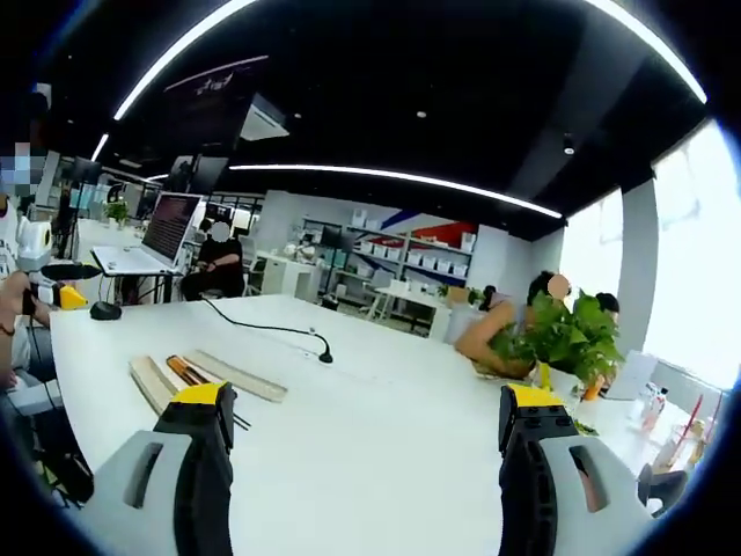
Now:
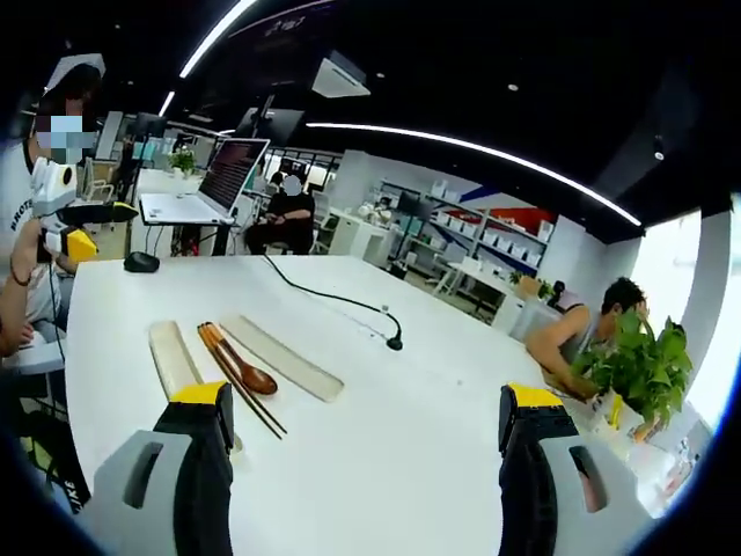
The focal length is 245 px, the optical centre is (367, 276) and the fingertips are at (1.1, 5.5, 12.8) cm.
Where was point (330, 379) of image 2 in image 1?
[276, 387]
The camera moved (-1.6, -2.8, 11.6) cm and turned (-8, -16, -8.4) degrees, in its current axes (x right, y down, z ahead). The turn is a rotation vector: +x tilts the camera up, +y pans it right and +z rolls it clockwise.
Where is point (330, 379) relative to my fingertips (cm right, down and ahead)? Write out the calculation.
In image 1: (276, 387)
Lens distortion: too large to triangulate
Estimated depth ≈ 35.9 cm
Right of the camera ≈ -5.8 cm
Down from the camera ≈ 16.2 cm
Offset = (right, down, depth) − fingertips = (-5.8, 16.2, 35.9) − (1.1, 5.5, 12.8) = (-6.9, 10.7, 23.1) cm
Is that point where the fingertips would close? no
